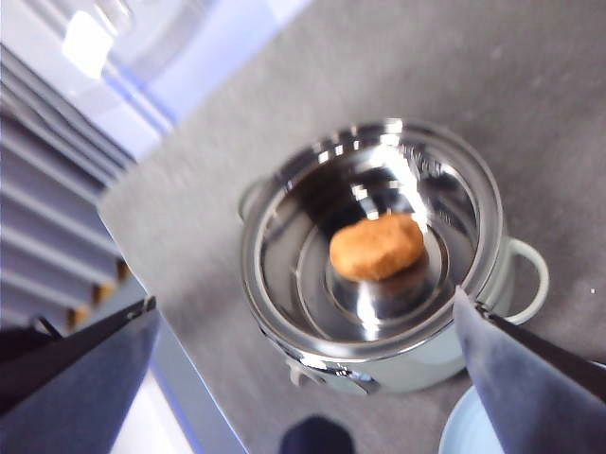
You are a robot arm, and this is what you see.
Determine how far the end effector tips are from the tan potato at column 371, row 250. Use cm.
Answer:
26.8 cm
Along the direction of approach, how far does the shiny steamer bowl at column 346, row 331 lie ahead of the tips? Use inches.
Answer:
10.0 in
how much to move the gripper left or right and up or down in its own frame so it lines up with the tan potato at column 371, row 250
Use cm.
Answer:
right by 5.8 cm / down by 9.2 cm
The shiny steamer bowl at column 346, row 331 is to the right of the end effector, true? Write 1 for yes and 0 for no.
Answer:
1
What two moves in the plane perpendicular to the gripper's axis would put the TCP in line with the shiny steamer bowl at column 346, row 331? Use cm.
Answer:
right by 3.7 cm / down by 18.8 cm
